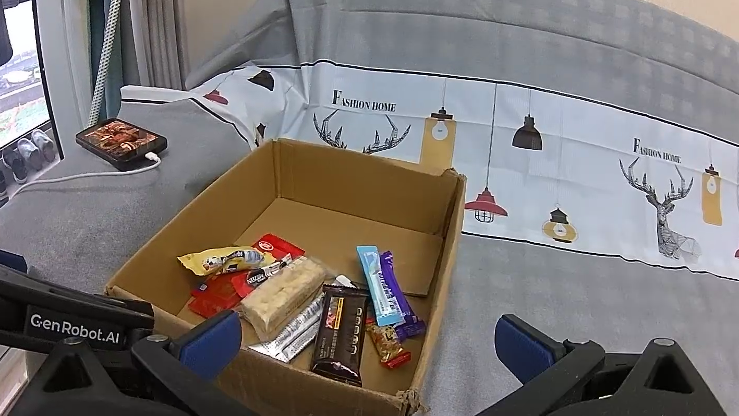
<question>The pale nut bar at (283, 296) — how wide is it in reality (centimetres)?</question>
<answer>5.0</answer>
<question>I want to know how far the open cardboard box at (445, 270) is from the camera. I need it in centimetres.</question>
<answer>34.4</answer>
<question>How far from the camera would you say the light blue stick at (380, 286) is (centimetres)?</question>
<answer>42.3</answer>
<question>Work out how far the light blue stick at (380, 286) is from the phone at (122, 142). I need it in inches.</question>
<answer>15.0</answer>
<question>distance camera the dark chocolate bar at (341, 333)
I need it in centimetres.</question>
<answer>37.7</answer>
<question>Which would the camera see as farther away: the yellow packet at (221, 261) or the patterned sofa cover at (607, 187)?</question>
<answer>patterned sofa cover</answer>
